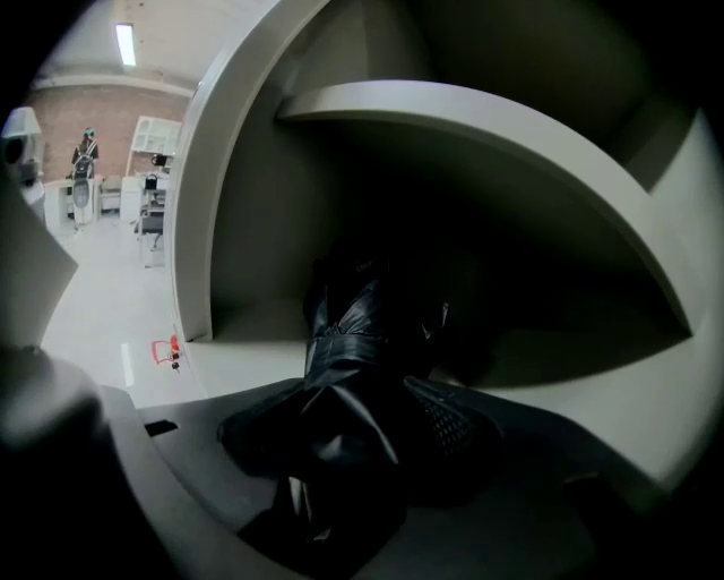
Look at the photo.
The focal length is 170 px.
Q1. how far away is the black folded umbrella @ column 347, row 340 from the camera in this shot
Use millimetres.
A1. ~90 millimetres

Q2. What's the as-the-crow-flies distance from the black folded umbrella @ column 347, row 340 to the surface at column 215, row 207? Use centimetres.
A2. ~11.8 centimetres

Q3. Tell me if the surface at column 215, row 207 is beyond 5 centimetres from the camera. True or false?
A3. true

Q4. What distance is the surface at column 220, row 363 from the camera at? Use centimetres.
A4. ~10.9 centimetres

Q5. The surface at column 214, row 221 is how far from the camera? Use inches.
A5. ~3.4 inches

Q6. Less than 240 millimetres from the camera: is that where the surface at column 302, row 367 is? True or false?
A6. true

